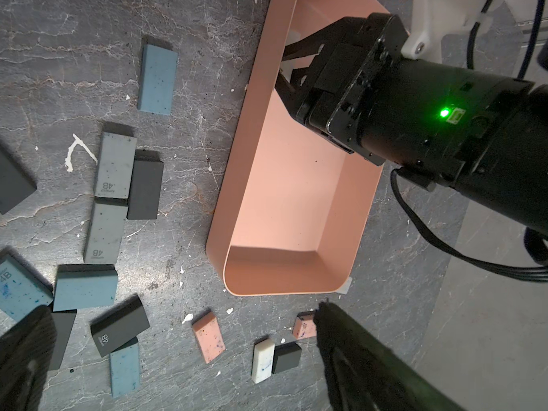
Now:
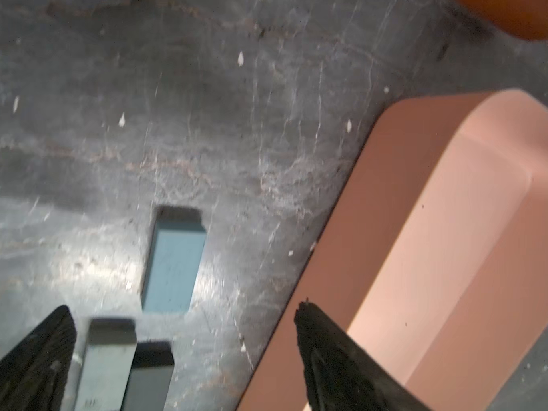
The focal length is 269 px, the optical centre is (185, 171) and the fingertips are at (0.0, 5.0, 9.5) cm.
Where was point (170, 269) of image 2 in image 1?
[156, 76]
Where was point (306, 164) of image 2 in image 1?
[234, 22]
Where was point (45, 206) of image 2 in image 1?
[72, 22]
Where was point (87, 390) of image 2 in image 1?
[104, 173]
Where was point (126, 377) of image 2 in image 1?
[131, 167]
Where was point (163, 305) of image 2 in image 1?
[152, 108]
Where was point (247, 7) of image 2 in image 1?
out of view
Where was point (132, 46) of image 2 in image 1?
out of view
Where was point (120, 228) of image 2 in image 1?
[120, 49]
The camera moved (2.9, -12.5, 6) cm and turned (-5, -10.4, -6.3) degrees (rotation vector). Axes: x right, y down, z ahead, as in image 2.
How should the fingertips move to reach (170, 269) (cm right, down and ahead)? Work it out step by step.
In image 1: (156, 76)
Lens distortion: small
Corrected for the turn = (156, 76) rotated by (5, 10.4, 6.3) degrees = (217, 49)
Disparity in y = 49 - 269 = -220 px
Pixels from centre = 49 - 171 = -122 px
Depth = (focal length × move down - pixels from centre × move ahead) / disparity = (269 × (-12.5) - (-122) × 6) / (-220) = (-3362.5 - (-732)) / (-220) = -2630.5 / (-220) = 12.0 cm
Right of the camera ≈ -0.7 cm
Down from the camera ≈ 4.1 cm
Offset = (right, down, depth) - fingertips = (-0.7, 4.1, 12.0) - (0.0, 5.0, 9.5) = (-0.7, -0.9, 2.5) cm
If I closed now, would that point be between the fingertips? no
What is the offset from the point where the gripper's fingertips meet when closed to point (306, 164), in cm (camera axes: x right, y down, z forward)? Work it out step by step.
In image 1: (234, 22)
Lens distortion: small, but non-square pixels can throw off triangulation
Depth ≈ 14.2 cm
Right of the camera = (x - centre x) × depth / focal length = (306 - 185) × 14.2 / 269 = 6.4 cm
Down from the camera = (y - centre y) × depth / focal length = (164 - 171) × 14.2 / 269 = -0.4 cm
Offset = (right, down, depth) - fingertips = (6.4, -0.4, 14.2) - (0.0, 5.0, 9.5) = (6.4, -5.4, 4.7) cm
If I closed now, would that point be between the fingertips? no
